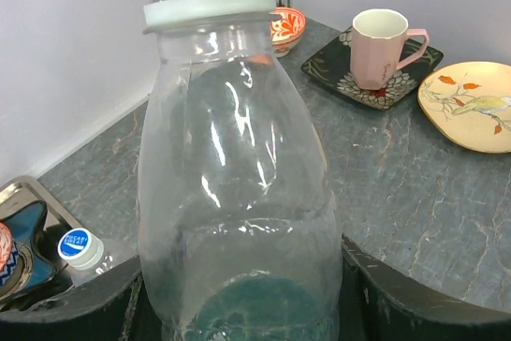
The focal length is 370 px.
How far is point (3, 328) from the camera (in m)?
0.04
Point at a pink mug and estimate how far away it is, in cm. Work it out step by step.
Pixel: (381, 33)
Edges: (390, 10), (390, 77)
Size in the image = 77 - 10 = 67 px
Physical size ≈ 10.2 cm
Distance from the camera = focal length · physical size / size in the image = 370 · 10.2 / 67 = 56.3 cm
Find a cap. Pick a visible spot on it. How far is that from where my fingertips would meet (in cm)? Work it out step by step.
Where the fingertips would meet: at (255, 235), depth ≈ 14.9 cm
Cap: at (80, 246), depth ≈ 30.2 cm
Ahead = object depth - fingertip depth = 30.2 - 14.9 = 15.3 cm
Right of the fingertips ≈ -14.7 cm
Down from the fingertips ≈ 2.9 cm
Distance = √(ahead² + right² + down²) = √(15.3² + (-14.7)² + 2.9²) = 21.4 cm
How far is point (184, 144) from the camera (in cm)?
7.9
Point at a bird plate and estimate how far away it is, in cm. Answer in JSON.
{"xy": [488, 106], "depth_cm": 59.1}
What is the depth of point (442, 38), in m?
0.67
